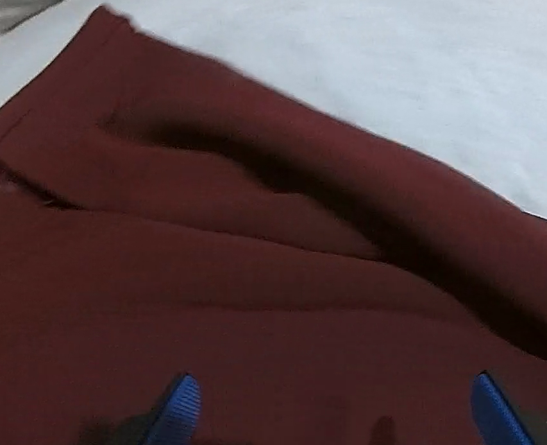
closest to cam between the surface at (310, 268) and the surface at (69, 165)? Format: JSON

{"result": "surface at (310, 268)"}

The surface at (217, 31) — depth, in inches? Format: JSON

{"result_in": 13.6}

Say whether the surface at (384, 423) is located less than 3 inches from the camera that shot this. Format: JSON

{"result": false}

Looking at this photo, what's the depth of the surface at (23, 291), in inches? Format: JSON

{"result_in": 7.1}

i need the depth for the surface at (191, 14)
Use inches. Format: JSON

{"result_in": 14.6}

How far would I have to move to get from the surface at (366, 85) to the surface at (191, 14) in a straight line, in inches? Format: JSON

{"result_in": 8.4}

